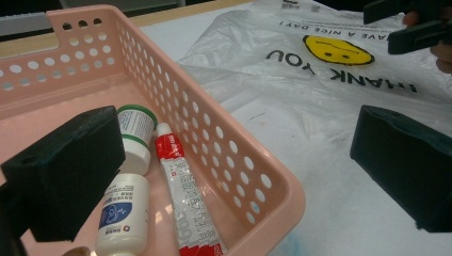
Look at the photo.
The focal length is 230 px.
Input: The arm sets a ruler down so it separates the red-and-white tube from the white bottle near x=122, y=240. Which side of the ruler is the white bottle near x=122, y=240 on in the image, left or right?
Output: left
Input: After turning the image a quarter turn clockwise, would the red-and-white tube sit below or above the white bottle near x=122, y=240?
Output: below
